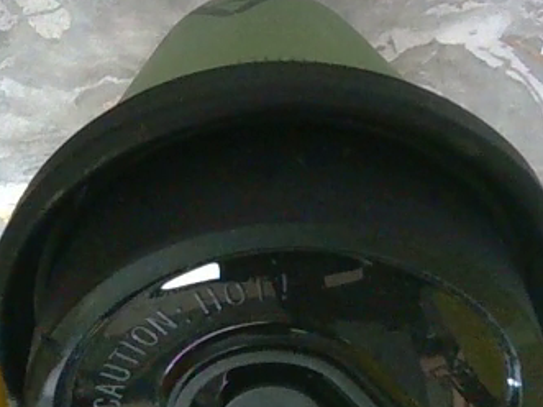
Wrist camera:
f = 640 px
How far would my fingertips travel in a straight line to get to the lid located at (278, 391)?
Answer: My estimate: 1.4 cm.
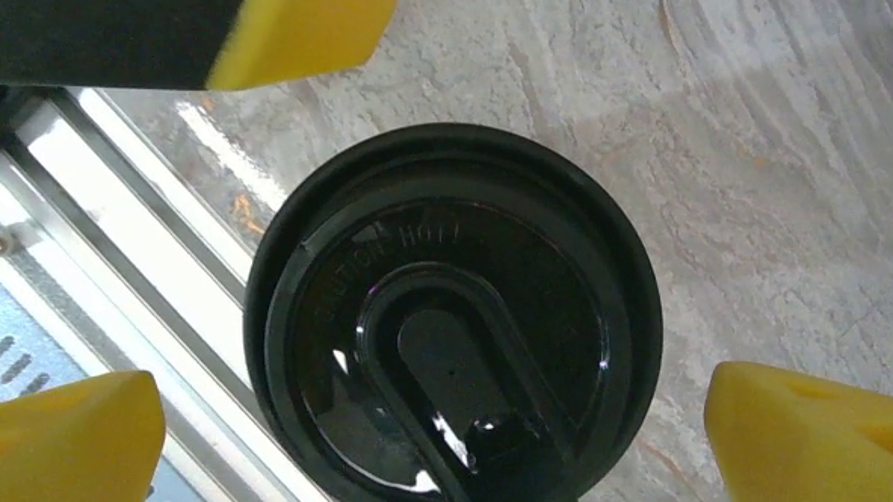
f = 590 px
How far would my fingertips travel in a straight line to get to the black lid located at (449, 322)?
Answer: My estimate: 1.4 cm.
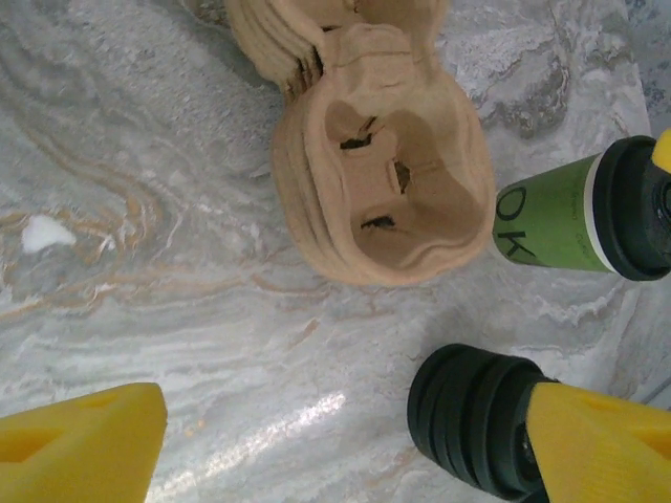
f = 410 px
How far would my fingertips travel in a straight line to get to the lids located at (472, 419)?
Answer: My estimate: 18.8 cm.
